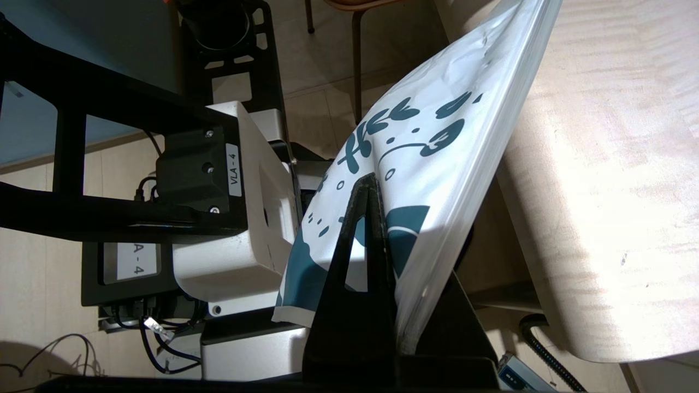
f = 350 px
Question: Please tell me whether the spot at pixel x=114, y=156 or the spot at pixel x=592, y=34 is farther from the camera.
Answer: My answer is the spot at pixel x=114, y=156.

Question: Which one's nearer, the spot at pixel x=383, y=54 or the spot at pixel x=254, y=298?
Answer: the spot at pixel x=254, y=298

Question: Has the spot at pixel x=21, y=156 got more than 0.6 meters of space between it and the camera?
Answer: Yes.

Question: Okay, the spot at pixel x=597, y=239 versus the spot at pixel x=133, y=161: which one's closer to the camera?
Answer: Should be the spot at pixel x=597, y=239.

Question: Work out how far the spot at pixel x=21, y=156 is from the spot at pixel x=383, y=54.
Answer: My estimate is 1.37 meters.

